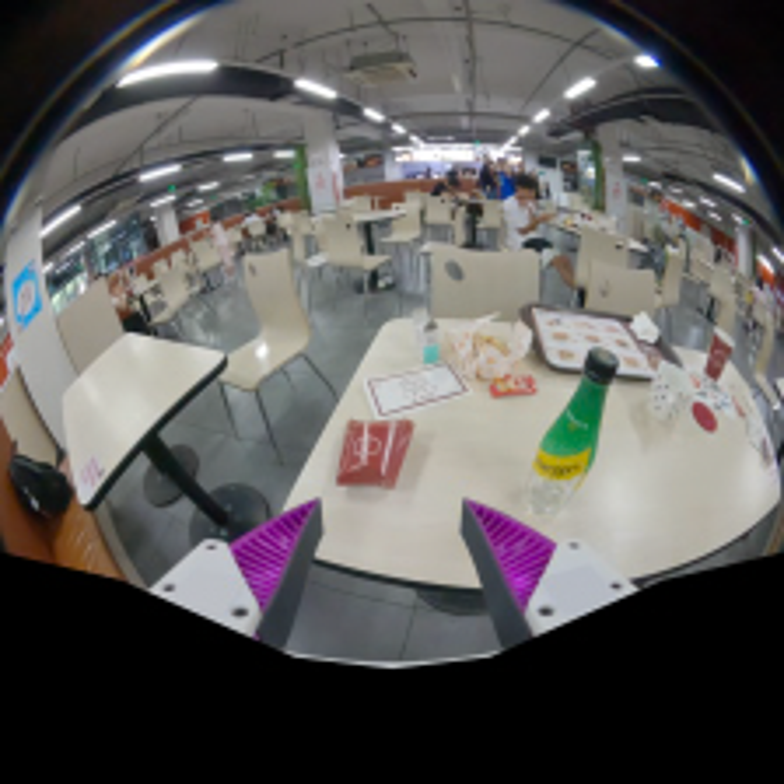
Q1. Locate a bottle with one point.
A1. (575, 421)

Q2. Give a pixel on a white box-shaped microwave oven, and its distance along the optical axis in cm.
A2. The camera can't see the white box-shaped microwave oven from here.

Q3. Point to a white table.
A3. (491, 491)

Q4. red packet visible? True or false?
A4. true

